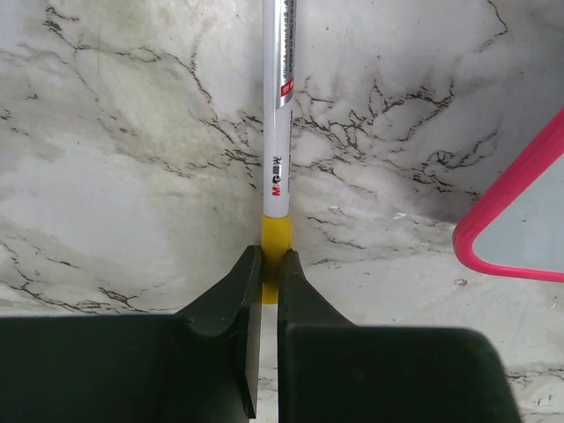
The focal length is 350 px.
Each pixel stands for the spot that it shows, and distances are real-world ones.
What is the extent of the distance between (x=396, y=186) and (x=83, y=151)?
126 mm

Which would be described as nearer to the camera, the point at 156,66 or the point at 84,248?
the point at 156,66

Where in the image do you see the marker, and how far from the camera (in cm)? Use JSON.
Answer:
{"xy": [278, 133], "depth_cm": 11.8}

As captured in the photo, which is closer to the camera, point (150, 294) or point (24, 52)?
point (24, 52)

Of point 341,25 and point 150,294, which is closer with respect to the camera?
point 341,25

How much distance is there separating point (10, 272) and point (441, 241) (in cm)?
19.7

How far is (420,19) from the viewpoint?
11.8 centimetres

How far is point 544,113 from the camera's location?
13.0 cm

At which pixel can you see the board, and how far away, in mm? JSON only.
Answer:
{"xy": [515, 207], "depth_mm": 99}

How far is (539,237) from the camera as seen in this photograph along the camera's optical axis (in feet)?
0.361

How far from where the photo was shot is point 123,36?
11.9 cm

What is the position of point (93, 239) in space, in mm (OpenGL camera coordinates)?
(-84, -10, -151)

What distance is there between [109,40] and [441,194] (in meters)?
0.139

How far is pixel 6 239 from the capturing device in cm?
15.1

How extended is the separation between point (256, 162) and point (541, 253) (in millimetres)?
107

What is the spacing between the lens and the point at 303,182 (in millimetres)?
141

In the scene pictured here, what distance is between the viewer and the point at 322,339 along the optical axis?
33 mm

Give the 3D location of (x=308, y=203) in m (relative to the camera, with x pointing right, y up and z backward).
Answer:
(0.010, 0.005, -0.145)

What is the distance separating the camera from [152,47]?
4.74 inches
